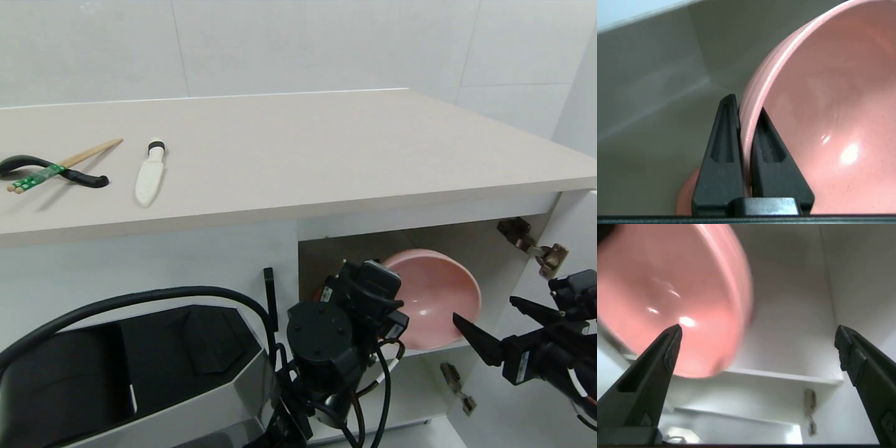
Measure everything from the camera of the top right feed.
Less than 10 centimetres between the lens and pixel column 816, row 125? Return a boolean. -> false
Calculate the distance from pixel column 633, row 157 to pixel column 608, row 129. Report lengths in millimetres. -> about 104 millimetres
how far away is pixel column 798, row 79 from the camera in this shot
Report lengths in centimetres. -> about 14 centimetres
